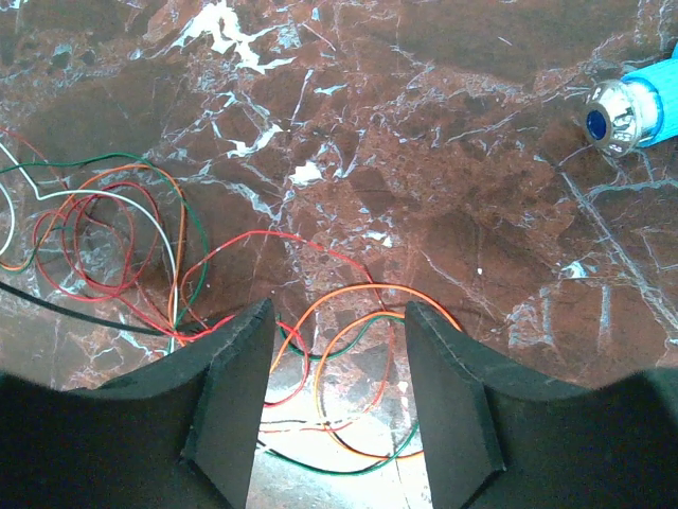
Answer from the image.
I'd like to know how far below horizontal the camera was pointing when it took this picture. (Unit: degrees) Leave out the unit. 75
